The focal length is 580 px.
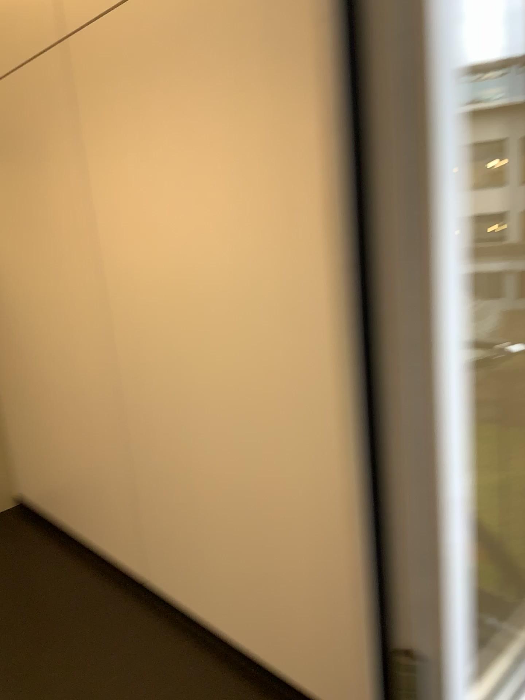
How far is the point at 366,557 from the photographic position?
141cm

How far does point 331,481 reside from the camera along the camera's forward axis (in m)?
1.51

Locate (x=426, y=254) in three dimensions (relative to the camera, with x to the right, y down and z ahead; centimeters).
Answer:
(12, -6, 41)

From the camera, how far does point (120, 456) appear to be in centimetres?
238

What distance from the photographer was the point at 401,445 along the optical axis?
1.49 ft

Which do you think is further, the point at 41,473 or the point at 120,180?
the point at 41,473

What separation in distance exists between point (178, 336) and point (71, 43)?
1.07m

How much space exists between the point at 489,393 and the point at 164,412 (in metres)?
1.22

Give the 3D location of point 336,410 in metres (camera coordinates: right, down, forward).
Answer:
(0.18, 0.17, 1.43)

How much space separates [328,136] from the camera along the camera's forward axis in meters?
1.13

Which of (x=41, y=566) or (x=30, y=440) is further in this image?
(x=30, y=440)

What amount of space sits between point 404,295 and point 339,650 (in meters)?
1.51

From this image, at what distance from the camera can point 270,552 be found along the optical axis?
69.9 inches

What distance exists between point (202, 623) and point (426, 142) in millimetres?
2139

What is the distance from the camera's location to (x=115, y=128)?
189cm

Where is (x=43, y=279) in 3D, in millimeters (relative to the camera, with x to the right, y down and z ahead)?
(-950, -277, 2545)

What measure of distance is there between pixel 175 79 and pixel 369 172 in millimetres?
1374

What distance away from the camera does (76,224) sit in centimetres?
221

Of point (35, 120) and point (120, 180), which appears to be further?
point (35, 120)

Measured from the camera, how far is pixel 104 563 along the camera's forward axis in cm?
271

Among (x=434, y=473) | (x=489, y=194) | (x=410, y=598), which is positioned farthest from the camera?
(x=489, y=194)

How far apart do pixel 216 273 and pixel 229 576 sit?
1.03 m

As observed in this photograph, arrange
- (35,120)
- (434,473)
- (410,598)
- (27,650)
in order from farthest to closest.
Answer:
(35,120) → (27,650) → (410,598) → (434,473)
